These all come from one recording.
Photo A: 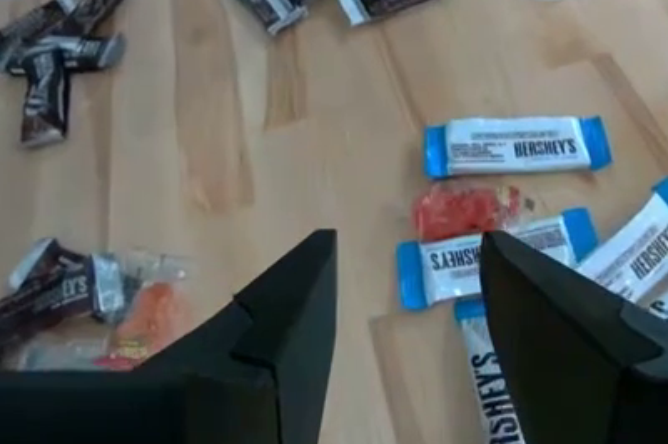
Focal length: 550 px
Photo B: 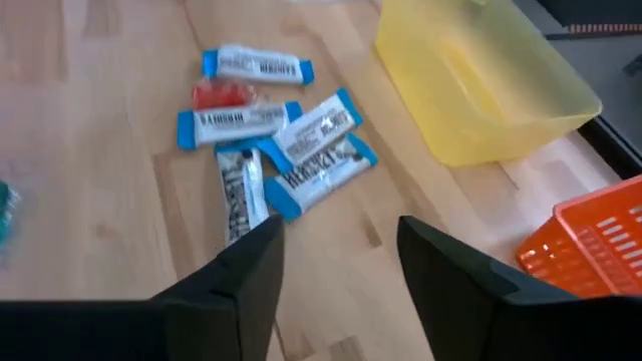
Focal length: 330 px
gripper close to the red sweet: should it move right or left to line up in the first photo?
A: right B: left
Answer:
A
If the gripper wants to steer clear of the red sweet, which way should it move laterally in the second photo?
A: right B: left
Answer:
A
